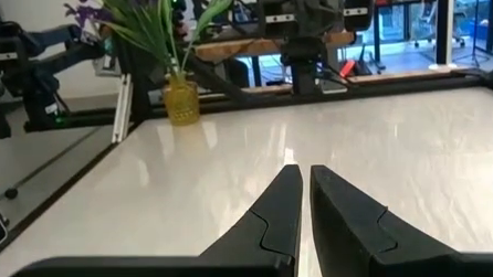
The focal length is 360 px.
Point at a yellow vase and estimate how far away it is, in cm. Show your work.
Pixel: (180, 102)
Edges: (181, 68), (181, 125)
Span in the image = 125 − 68 = 57 px
Real span ≈ 11.3 cm
Depth = focal length × real span / span in the image = 360 × 11.3 / 57 = 71.4 cm
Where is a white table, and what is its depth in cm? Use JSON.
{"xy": [425, 170], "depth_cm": 45.0}
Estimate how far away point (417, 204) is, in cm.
38.6
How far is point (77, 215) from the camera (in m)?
0.455
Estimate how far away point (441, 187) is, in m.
0.412
